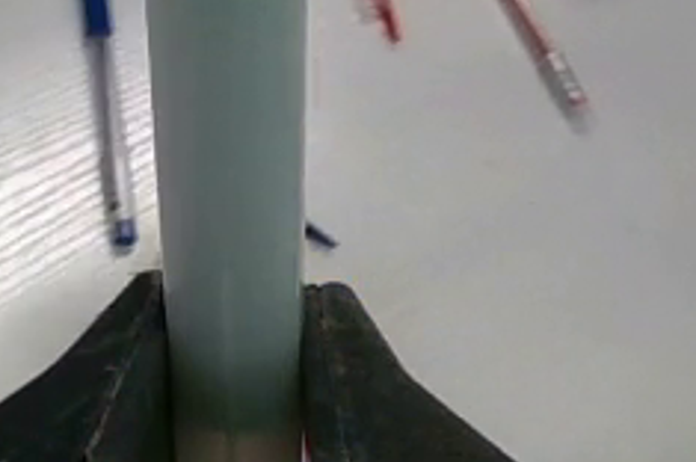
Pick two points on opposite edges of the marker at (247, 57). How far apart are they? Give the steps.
True size ≈ 1.3 cm
Endpoints: (152, 57), (303, 57)
Size in pixels = 303 - 152 = 151 px
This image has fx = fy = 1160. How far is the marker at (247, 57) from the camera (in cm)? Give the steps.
Depth = focal length * true size / size in pixels = 1160 * 1.3 / 151 = 10.0 cm
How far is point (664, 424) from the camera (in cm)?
45.0
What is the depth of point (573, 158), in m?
0.488
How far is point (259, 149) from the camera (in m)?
0.104
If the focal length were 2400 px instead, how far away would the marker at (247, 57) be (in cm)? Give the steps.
Depth = focal length * true size / size in pixels = 2400 * 1.3 / 151 = 20.7 cm
